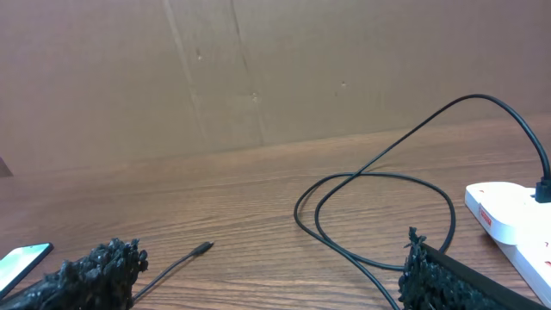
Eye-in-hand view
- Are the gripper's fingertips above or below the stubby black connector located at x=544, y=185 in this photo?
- below
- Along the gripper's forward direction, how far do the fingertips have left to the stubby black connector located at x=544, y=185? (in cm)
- 16.2 cm
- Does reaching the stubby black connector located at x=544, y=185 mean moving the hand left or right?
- right
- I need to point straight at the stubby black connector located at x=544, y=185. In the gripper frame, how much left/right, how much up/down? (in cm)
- right: 26.2 cm, then down: 6.8 cm
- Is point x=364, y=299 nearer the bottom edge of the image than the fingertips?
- yes
